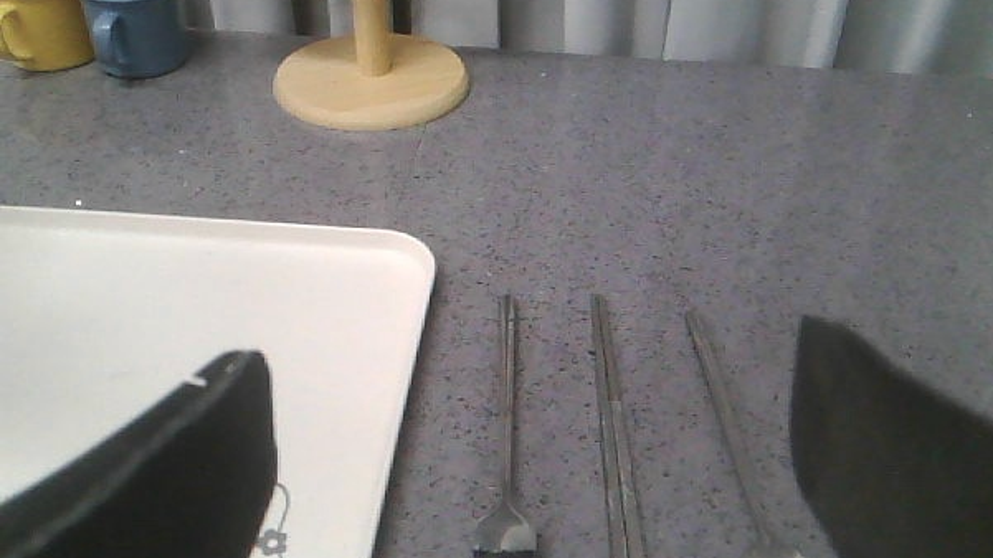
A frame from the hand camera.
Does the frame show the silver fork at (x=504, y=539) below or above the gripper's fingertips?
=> Below.
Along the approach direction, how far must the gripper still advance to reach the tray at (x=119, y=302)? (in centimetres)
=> 27.0 cm.
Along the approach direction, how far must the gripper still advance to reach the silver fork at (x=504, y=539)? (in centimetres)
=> 15.3 cm.
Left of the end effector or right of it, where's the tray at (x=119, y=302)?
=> Left.
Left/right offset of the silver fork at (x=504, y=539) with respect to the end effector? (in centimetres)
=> Left: 1.2 cm.
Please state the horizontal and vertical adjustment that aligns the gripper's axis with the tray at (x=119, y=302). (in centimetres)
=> Left: 21.1 cm, down: 13.4 cm.
